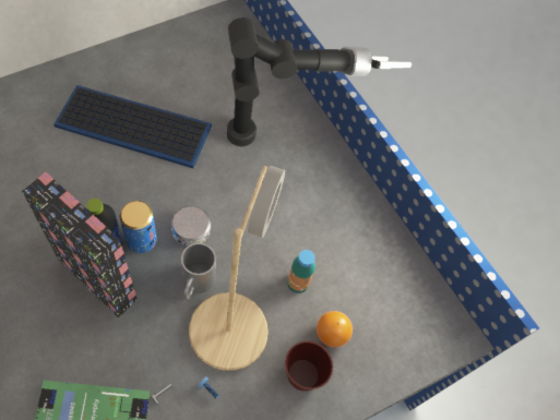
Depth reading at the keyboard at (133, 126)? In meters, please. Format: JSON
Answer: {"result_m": 1.42}
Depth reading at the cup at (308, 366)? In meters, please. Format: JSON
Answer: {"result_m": 1.21}
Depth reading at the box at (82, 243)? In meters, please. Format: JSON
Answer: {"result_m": 0.97}
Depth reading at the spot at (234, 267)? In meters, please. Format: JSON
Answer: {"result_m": 0.92}
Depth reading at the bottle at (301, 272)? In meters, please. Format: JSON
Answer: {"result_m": 1.19}
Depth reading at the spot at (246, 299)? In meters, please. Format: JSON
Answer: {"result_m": 1.25}
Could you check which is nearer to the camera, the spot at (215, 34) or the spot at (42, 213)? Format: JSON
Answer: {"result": "spot at (42, 213)"}
